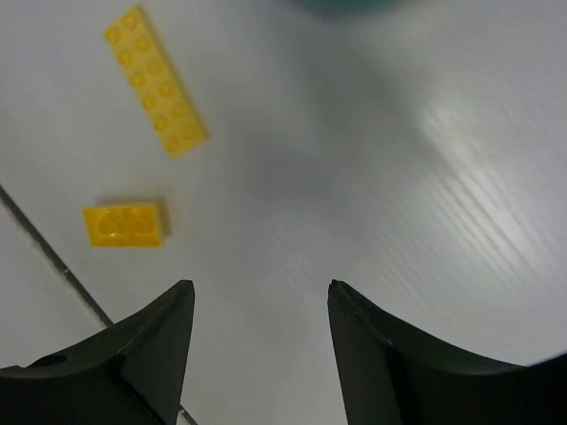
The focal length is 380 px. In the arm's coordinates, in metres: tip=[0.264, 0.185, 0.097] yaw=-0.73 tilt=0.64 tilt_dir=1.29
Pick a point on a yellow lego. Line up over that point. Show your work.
Yellow lego: at (141, 57)
Where the gripper would land: (313, 220)
Gap right in the image: about -0.115 m
Gap up in the image: about 0.106 m
Image right, in the arm's axes = (cos(yaw), sin(yaw)) = (cos(-0.73), sin(-0.73)) = (0.745, -0.667)
Image up, in the arm's axes = (-sin(yaw), cos(yaw)) = (0.667, 0.745)
Move = gap right * image right + gap up * image up = -0.115 * (0.745, -0.667) + 0.106 * (0.667, 0.745) = (-0.015, 0.156) m
Target = tip + move = (0.264, 0.185) + (-0.015, 0.156) = (0.249, 0.341) m
Length of the move = sqrt((-0.015)^2 + 0.156^2) = 0.157 m
Lined up before the move (within 0.02 m)? 0.157 >= 0.02, so no
